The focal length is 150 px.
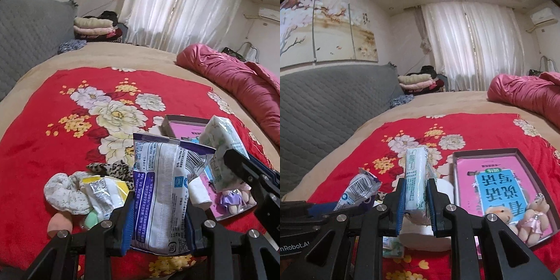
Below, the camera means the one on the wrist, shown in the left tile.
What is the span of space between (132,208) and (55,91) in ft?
1.775

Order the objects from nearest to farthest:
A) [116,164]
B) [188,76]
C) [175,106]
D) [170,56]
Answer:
[116,164], [175,106], [188,76], [170,56]

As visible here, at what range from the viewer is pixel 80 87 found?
521 mm

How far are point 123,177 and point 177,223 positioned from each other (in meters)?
0.180

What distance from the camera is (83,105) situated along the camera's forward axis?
1.449 ft

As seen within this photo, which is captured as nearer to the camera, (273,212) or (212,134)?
(273,212)

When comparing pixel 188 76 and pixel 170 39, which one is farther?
pixel 170 39

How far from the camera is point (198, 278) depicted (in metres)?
0.183

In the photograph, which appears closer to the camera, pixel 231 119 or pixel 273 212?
pixel 273 212

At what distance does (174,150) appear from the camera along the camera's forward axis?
113 millimetres

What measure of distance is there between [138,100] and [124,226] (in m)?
0.484

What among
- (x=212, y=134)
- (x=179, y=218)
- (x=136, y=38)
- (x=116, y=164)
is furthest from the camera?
(x=136, y=38)

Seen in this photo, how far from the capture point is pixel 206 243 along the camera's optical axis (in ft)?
0.188

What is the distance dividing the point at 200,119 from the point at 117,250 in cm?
45.6

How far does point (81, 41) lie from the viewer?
47.84 inches

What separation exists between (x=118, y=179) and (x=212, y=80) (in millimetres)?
1087

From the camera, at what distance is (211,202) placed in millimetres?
201

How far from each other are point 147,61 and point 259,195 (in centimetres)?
111.9

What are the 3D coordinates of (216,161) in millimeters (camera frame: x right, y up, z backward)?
(82, -22, -146)

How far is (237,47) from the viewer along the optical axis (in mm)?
2438

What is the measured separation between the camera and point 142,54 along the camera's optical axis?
115.4cm

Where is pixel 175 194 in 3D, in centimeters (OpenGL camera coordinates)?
(2.3, -3.7, -9.3)

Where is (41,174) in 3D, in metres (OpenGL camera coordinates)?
(-0.196, -0.060, -0.240)
